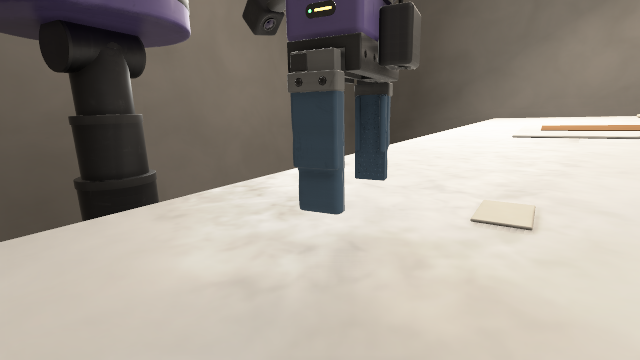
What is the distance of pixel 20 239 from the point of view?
27.0 centimetres

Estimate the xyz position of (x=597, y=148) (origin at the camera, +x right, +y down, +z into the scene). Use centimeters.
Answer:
(60.0, -6.8, 69.5)

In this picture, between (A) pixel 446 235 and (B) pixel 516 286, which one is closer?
(B) pixel 516 286

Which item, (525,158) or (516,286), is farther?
(525,158)

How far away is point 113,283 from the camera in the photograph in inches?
7.56

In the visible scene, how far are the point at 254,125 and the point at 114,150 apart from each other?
195.8 centimetres

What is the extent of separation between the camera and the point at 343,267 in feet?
0.663

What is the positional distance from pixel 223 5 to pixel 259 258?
240.3cm

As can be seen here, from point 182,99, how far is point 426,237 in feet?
6.769

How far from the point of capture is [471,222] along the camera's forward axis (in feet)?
0.897

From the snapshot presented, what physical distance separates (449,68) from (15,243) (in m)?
3.872

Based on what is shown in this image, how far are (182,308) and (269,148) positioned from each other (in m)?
2.555

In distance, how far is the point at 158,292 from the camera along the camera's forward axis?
18.0cm

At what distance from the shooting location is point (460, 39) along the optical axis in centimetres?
340.4

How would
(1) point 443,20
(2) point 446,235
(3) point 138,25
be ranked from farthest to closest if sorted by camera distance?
(1) point 443,20
(3) point 138,25
(2) point 446,235

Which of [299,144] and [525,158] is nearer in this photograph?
[299,144]

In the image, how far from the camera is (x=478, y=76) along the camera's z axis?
11.068ft

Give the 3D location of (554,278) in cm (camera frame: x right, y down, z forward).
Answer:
(13.2, 5.5, 18.1)

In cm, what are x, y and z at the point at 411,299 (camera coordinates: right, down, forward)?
(4.7, 6.2, 16.6)

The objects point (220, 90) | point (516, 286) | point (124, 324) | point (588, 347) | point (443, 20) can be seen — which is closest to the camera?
point (588, 347)

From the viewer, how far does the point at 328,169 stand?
0.620ft

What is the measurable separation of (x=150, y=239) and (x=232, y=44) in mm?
2302

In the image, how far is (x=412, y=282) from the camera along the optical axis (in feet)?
0.596
